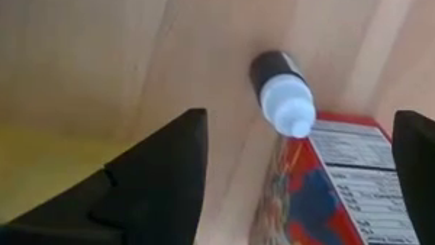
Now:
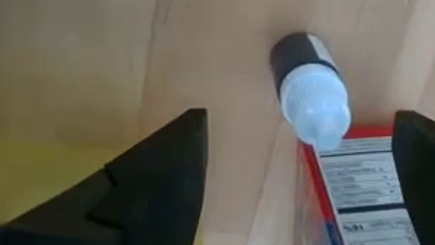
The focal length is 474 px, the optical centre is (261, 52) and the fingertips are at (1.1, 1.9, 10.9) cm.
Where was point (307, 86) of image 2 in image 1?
[283, 90]
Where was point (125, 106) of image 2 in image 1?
[126, 100]
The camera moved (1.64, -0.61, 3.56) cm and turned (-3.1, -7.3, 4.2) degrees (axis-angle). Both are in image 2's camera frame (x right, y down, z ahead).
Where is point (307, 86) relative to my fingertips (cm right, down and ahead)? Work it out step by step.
In image 1: (283, 90)
Lens distortion: small
With the camera's turn undone = (283, 90) rotated by (3.1, 7.3, -4.2) degrees = (346, 61)
Shift in x = 346 - 307 = 39 px
Pixels from centre = 346 - 261 = 85 px
Depth = (focal length · move right - pixels from centre · move ahead) / shift = (474 · 1.64 - 85 · 3.56) / 39 = (777.36 - 302.6) / 39 = 474.76 / 39 = 12.2 cm
Right of the camera = (x - centre x) · depth / focal length = (307 - 261) · 12.2 / 474 = 1.2 cm
Down from the camera = (y - centre y) · depth / focal length = (86 - 52) · 12.2 / 474 = 0.9 cm
Offset = (right, down, depth) - fingertips = (1.2, 0.9, 12.2) - (1.1, 1.9, 10.9) = (0.1, -1.0, 1.3) cm
Would the fingertips close on that exact spot? no
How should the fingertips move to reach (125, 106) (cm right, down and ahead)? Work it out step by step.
In image 1: (126, 100)
Lens distortion: small
With the camera's turn undone = (126, 100) rotated by (3.1, 7.3, -4.2) degrees = (193, 81)
Shift in x = 193 - 125 = 68 px
Pixels from centre = 193 - 261 = -68 px
Depth = (focal length · move right - pixels from centre · move ahead) / shift = (474 · 1.64 - (-68) · 3.56) / 68 = (777.36 - (-242.08)) / 68 = 1019.44 / 68 = 15.0 cm
Right of the camera = (x - centre x) · depth / focal length = (125 - 261) · 15.0 / 474 = -4.3 cm
Down from the camera = (y - centre y) · depth / focal length = (106 - 52) · 15.0 / 474 = 1.7 cm
Offset = (right, down, depth) - fingertips = (-4.3, 1.7, 15.0) - (1.1, 1.9, 10.9) = (-5.4, -0.2, 4.1) cm
Would the fingertips close on that exact spot? no
